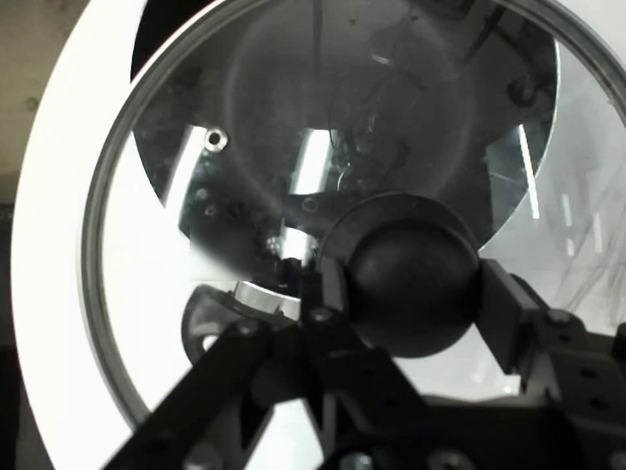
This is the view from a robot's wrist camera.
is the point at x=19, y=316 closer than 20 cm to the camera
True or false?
false

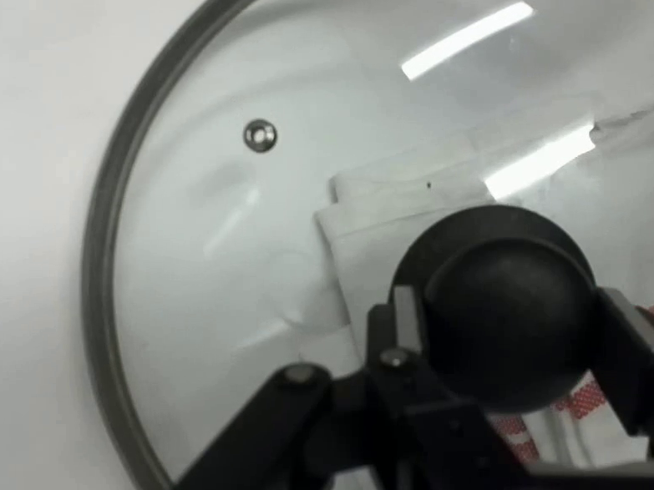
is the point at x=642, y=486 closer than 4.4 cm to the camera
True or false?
false

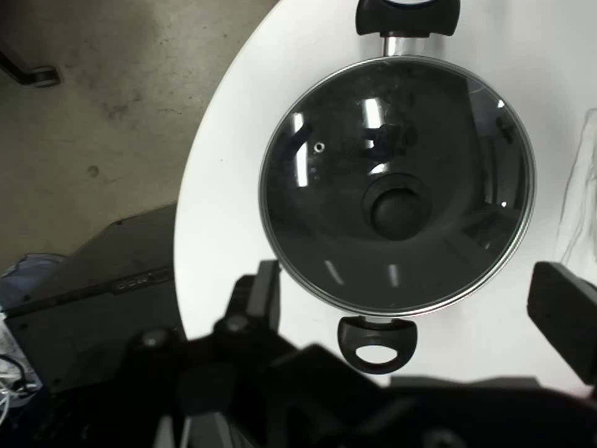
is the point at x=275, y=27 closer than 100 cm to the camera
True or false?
true

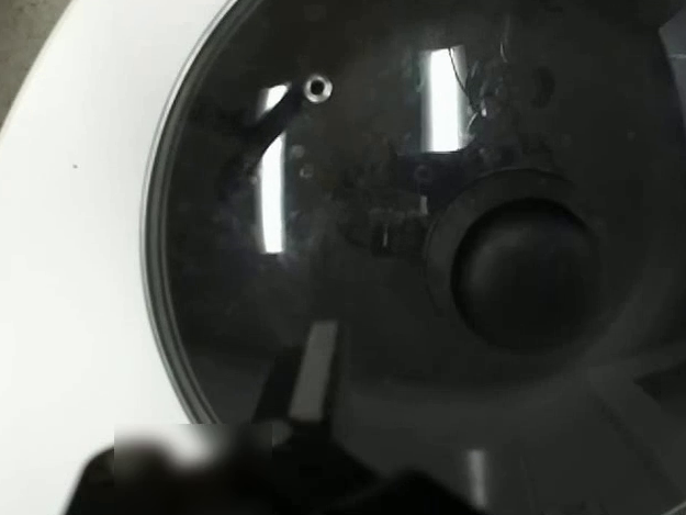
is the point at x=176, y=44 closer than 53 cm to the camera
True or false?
true

